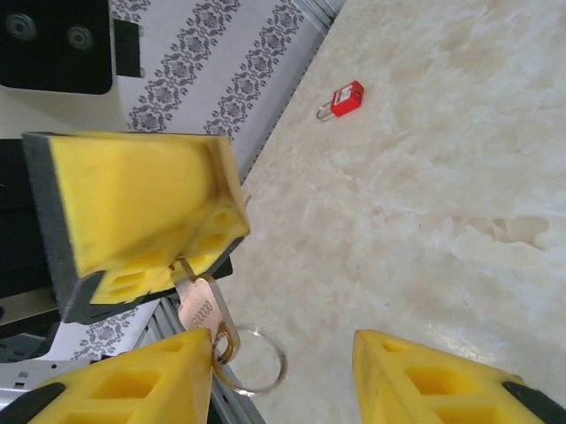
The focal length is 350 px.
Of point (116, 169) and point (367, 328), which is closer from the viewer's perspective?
point (116, 169)

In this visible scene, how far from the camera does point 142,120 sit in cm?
66.7

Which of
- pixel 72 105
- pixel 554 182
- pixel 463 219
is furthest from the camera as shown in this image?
pixel 463 219

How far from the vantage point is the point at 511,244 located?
270 mm

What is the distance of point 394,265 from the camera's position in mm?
343

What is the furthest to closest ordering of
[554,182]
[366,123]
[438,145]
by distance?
[366,123]
[438,145]
[554,182]

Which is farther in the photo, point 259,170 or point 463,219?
point 259,170

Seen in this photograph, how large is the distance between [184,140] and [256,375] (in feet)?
1.30

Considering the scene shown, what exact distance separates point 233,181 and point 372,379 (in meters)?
0.06

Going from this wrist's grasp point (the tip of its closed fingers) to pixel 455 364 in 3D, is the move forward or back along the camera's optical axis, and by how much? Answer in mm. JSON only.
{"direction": "back", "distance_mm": 22}

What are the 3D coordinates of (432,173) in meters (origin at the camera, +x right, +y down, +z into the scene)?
(0.154, -0.044, 0.360)

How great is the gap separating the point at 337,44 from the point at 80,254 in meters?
0.70

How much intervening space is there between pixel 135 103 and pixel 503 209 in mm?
627

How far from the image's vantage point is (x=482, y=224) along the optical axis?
11.61 inches

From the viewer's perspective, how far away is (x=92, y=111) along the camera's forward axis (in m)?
0.14

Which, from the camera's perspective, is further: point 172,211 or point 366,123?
point 366,123

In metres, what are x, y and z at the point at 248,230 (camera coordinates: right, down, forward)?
(-0.010, 0.004, 0.104)

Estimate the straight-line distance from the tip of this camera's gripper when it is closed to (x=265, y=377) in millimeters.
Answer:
348

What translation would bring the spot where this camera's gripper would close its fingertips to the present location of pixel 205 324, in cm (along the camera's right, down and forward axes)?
(-2.2, -0.6, 0.2)

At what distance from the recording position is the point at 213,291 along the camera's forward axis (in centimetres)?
9.3

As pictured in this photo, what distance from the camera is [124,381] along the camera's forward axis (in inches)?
2.71

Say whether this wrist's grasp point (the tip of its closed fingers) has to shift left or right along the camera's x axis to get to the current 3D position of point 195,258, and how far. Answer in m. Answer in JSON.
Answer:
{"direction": "left", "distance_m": 0.027}

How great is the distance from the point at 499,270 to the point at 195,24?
68.0 centimetres

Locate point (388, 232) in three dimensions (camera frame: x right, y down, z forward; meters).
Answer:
(0.111, 0.018, 0.367)

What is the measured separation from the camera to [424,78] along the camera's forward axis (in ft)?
1.43

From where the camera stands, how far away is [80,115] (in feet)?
0.46

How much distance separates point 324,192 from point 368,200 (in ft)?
0.29
